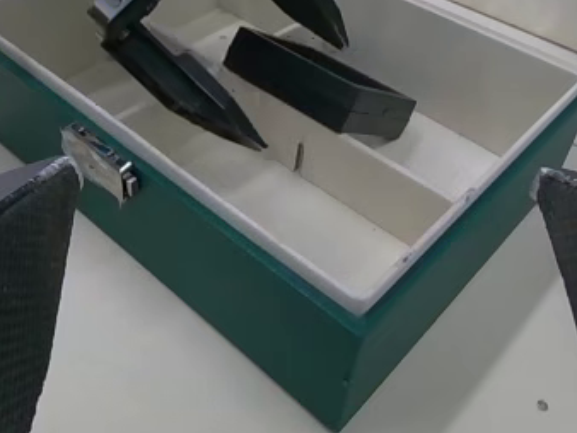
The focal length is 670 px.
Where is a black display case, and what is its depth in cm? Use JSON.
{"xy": [321, 84], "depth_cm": 28.1}
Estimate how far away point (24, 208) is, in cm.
8.1
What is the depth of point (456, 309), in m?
0.26
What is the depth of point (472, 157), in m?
0.32
